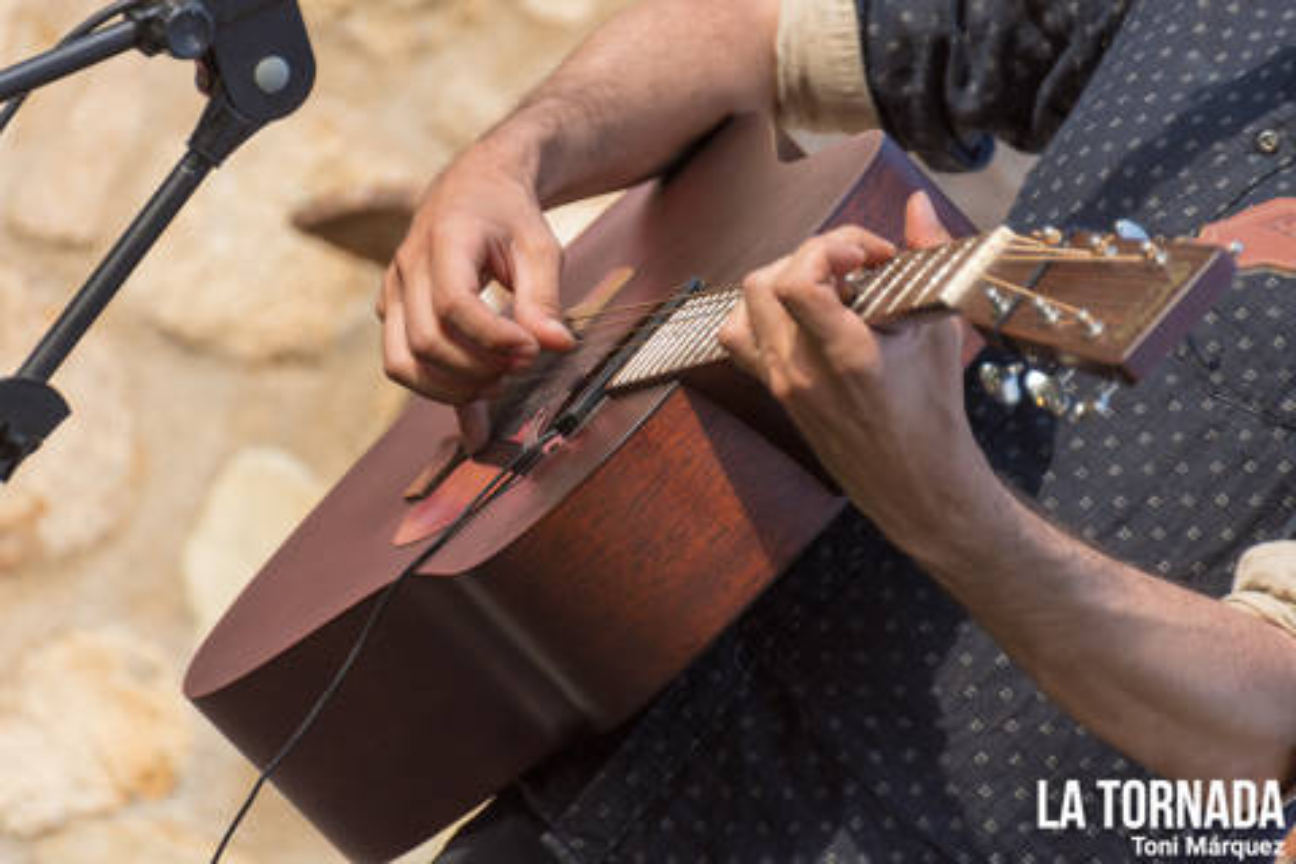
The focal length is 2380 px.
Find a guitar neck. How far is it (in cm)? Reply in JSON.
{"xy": [865, 284], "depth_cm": 126.6}
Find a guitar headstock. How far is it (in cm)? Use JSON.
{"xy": [1094, 295], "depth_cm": 114.7}
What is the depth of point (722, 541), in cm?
143.0
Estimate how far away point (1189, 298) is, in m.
1.115
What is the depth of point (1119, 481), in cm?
149.9
